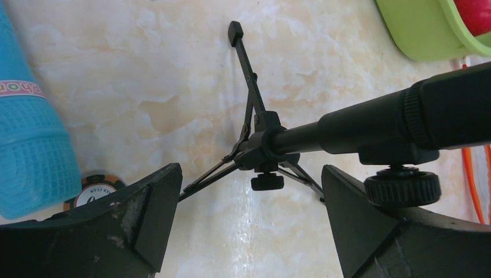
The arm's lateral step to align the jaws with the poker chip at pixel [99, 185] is 10 centimeters to the left.
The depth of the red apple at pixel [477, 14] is 32 centimeters.
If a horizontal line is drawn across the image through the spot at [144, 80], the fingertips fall below it.
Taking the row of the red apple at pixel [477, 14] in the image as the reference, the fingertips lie below it.
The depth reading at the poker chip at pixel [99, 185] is 17 centimeters.
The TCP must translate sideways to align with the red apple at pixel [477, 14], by 29 centimeters to the right.
